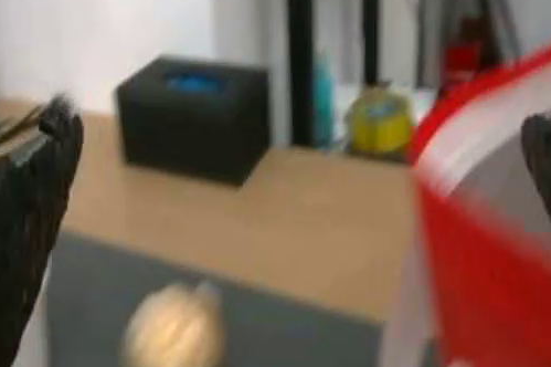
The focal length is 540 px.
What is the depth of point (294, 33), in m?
0.925
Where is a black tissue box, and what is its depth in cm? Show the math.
Pixel: (194, 116)
Edge pixels: (117, 106), (268, 130)
Size in pixels = √((268 − 117)² + (130 − 106)²) = 153 px
True size ≈ 22.2 cm
Distance from the camera = focal length × true size / size in pixels = 540 × 22.2 / 153 = 78.4 cm
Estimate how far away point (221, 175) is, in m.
0.753
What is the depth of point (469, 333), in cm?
15.3
